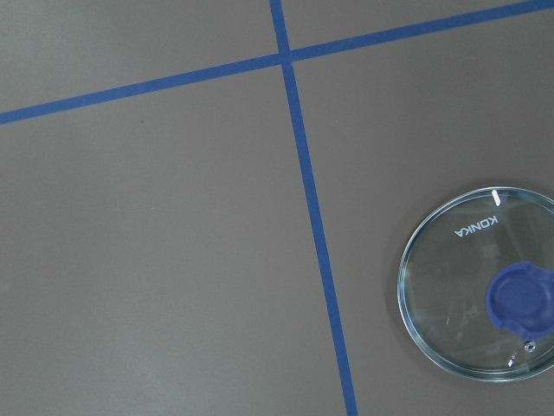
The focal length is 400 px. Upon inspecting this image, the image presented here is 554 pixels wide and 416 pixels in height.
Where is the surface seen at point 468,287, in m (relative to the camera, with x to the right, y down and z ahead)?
(0.173, 0.070, 0.362)

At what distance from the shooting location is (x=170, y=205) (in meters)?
0.37

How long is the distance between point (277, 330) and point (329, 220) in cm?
11.4

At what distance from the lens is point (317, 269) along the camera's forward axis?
369 mm

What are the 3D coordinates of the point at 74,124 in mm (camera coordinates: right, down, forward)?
(-187, -79, 372)

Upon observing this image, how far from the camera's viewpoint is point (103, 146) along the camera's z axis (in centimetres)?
37.2

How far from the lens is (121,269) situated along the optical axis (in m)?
0.38

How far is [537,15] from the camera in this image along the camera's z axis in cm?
34.4

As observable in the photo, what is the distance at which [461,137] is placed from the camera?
0.35m

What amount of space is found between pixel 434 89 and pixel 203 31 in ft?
0.69

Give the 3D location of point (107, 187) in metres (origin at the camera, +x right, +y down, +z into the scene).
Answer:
(-0.158, -0.021, 0.374)

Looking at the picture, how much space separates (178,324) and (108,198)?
0.14 m

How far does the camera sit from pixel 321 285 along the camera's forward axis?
0.37 metres

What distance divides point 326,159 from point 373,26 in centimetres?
12.2

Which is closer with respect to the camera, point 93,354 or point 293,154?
point 293,154

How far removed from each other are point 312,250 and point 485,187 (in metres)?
0.16

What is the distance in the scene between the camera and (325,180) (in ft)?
1.19

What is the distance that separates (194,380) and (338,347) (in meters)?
0.14

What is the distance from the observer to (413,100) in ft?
1.16

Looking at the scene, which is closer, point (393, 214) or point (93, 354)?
point (393, 214)
